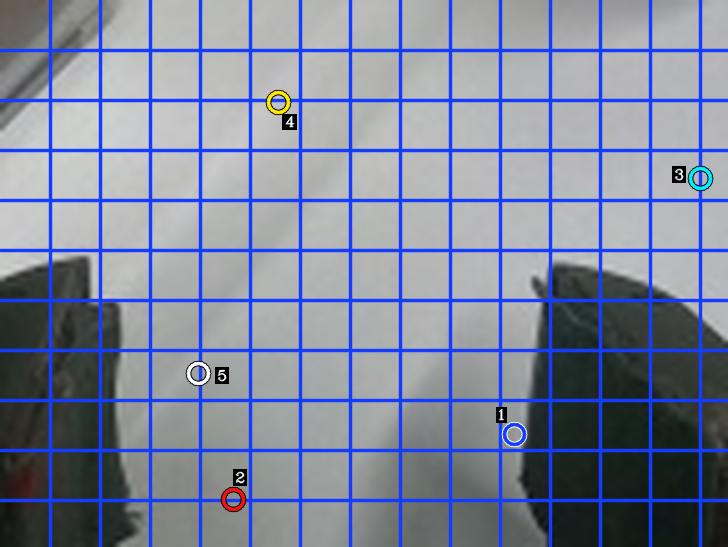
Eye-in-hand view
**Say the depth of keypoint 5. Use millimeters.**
117 millimeters

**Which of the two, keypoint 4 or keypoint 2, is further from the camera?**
keypoint 4

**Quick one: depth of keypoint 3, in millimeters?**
141 millimeters

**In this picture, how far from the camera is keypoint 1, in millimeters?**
119 millimeters

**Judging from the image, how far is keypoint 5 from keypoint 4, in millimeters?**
41 millimeters

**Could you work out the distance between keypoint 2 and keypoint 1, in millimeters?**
31 millimeters

